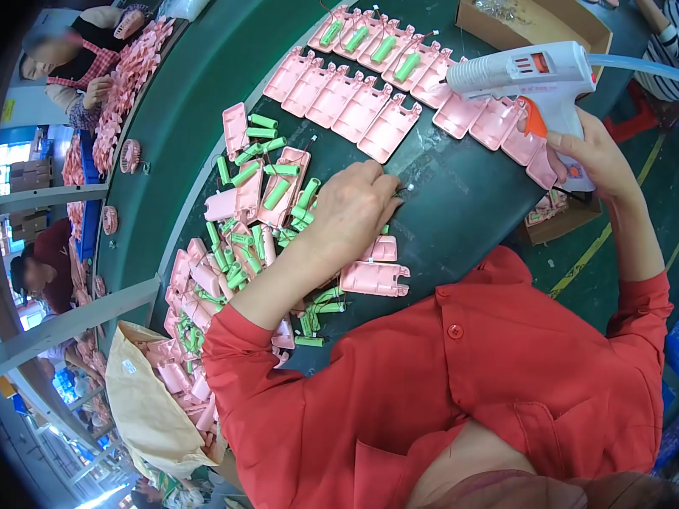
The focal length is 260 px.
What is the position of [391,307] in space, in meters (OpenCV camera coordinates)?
(0.074, 0.077, 0.367)

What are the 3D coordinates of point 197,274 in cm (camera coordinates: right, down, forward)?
(-24.9, 3.5, 41.0)

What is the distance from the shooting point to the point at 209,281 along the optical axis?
1.276 feet

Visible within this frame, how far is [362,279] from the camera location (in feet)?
1.197

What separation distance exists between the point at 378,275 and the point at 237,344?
0.205m

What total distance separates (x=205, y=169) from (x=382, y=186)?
33.8 cm

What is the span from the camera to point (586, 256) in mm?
834

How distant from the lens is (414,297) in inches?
13.87

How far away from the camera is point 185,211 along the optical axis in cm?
44.9

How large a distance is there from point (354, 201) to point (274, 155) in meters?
0.185

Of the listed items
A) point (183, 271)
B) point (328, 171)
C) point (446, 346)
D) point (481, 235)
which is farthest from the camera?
point (183, 271)

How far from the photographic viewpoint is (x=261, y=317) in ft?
0.948

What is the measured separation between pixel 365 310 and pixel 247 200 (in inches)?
9.47

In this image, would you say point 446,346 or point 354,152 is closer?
point 446,346

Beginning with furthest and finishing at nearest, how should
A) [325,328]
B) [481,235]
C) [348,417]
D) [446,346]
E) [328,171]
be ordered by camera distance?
1. [325,328]
2. [328,171]
3. [481,235]
4. [446,346]
5. [348,417]

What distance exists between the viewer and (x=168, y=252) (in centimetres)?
49.4

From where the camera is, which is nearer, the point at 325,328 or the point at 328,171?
the point at 328,171

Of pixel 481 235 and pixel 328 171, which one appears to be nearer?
pixel 481 235

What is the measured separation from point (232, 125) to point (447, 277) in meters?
0.411

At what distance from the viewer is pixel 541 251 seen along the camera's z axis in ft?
2.998

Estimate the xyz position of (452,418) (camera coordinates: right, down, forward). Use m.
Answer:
(0.085, 0.129, 0.161)

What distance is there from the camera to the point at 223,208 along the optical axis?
0.403 meters

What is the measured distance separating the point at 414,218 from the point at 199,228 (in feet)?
1.266
